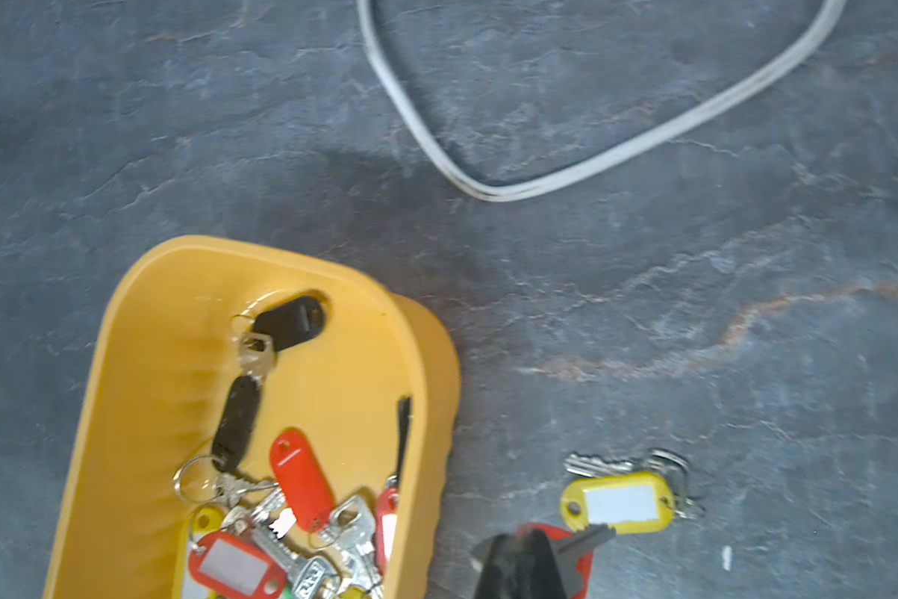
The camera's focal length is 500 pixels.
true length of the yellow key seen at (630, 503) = 1.9 inches.
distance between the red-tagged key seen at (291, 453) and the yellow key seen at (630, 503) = 6.8 inches.
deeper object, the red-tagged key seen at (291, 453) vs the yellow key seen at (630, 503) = The red-tagged key.
